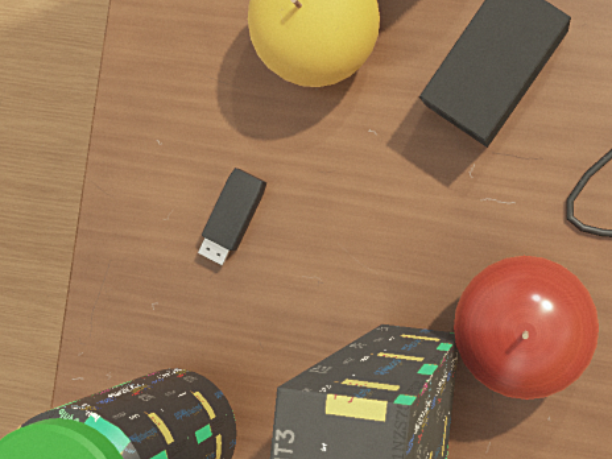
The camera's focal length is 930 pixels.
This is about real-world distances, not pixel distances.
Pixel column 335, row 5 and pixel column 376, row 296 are 14 cm apart.
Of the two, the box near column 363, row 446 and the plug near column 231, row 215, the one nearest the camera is the box.
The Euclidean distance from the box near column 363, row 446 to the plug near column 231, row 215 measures 22 cm.
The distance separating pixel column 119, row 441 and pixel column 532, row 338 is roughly 17 cm.
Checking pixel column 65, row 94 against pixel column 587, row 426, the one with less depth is pixel column 587, row 426.
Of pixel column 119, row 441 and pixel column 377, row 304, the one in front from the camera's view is pixel column 119, row 441.
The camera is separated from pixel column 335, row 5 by 41 cm.
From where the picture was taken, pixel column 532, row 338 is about 39 cm away.
